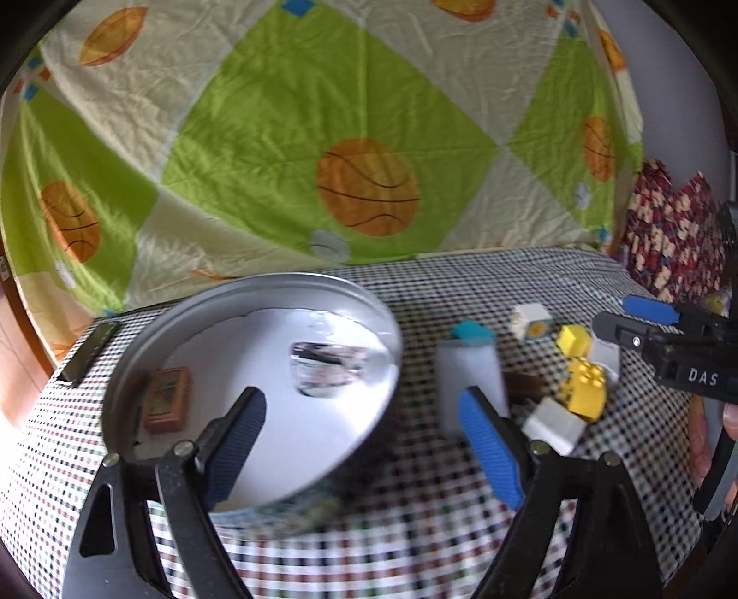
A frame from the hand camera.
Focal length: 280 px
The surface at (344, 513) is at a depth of 154 mm.
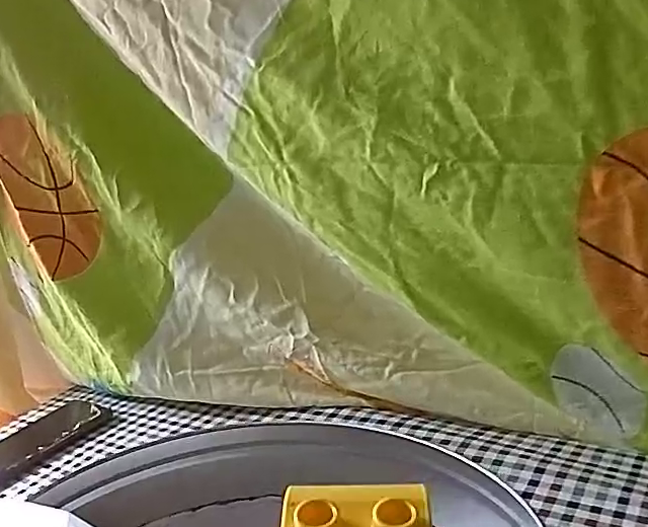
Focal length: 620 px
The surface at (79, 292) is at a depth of 521 mm.
